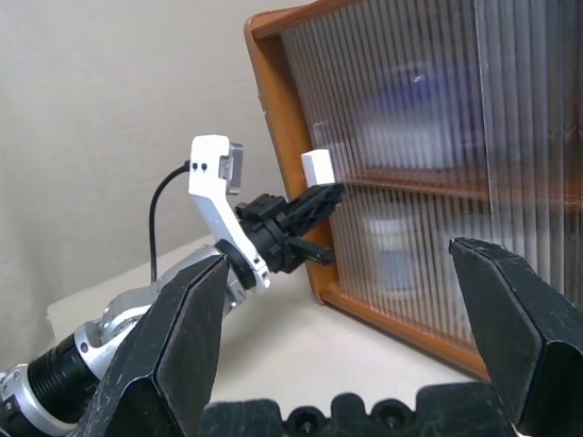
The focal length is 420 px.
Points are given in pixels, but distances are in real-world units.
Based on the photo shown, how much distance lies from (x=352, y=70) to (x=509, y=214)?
16.6 centimetres

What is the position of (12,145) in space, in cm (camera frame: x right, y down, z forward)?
(-47.1, -12.4, 68.4)

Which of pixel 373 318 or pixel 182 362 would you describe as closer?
pixel 182 362

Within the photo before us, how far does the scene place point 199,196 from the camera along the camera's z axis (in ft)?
1.04

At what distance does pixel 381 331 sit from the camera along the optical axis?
45.1 centimetres

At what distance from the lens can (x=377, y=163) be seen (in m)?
0.36

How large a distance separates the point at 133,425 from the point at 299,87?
0.37m

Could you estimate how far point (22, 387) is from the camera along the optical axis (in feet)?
0.97

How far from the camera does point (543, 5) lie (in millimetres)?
222

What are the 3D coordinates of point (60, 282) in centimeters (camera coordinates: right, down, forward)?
(-43.2, 12.0, 75.7)

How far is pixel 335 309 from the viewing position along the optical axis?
508mm

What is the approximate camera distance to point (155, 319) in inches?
3.05

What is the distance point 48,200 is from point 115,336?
53.4cm

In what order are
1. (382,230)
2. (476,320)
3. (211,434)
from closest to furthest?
(211,434)
(476,320)
(382,230)

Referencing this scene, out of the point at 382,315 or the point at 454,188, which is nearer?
the point at 454,188

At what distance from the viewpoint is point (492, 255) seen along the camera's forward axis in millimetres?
90

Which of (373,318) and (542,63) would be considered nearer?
(542,63)

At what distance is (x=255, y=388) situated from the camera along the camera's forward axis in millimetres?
386

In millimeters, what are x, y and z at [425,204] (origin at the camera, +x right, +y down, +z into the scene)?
(108, -11, 333)

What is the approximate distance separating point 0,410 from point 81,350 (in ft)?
0.24

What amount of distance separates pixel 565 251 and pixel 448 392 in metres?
0.24

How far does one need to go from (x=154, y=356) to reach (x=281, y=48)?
0.39m

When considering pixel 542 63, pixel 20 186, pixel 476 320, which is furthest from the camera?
pixel 20 186
